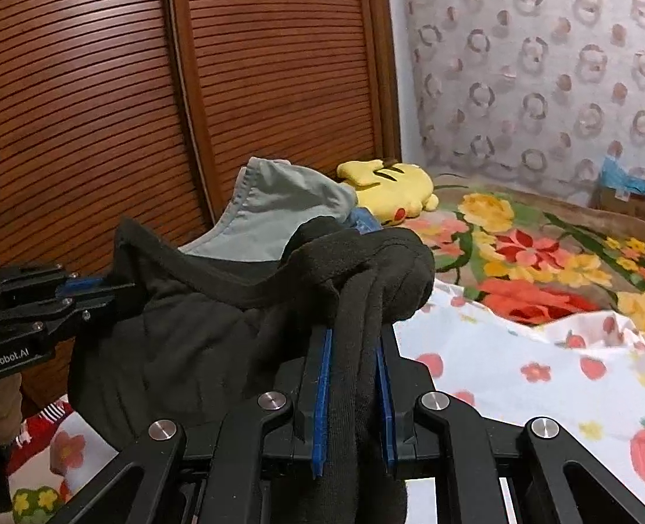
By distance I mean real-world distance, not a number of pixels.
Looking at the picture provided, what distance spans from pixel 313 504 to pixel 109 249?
0.702 m

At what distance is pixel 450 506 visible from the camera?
0.174 ft

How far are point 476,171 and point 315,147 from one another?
4.225ft

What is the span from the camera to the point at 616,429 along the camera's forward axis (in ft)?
0.675

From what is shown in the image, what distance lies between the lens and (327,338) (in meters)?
0.106

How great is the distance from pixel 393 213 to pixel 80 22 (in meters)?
0.893

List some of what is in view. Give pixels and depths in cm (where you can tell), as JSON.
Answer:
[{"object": "black pants", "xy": [192, 328]}, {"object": "floral blanket", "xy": [588, 252], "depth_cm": 83.3}, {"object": "louvred wardrobe", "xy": [64, 49], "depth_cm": 44.7}, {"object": "white strawberry sheet", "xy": [559, 380], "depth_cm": 26.8}]

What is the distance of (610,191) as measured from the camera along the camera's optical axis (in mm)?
1276

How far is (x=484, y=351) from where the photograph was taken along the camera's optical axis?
12.60 inches

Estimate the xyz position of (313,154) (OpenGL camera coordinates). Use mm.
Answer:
(-29, 305, -1028)

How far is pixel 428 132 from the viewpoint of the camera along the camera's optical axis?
2040mm

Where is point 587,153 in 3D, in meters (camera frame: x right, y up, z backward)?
(1.308, 0.532, -1.429)

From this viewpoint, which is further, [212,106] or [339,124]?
[339,124]

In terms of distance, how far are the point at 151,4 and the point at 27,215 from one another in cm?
45.9

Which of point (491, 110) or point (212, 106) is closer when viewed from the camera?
point (212, 106)

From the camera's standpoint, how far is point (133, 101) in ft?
1.940

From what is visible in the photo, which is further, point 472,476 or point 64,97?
point 64,97

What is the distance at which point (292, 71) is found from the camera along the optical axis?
88.1cm
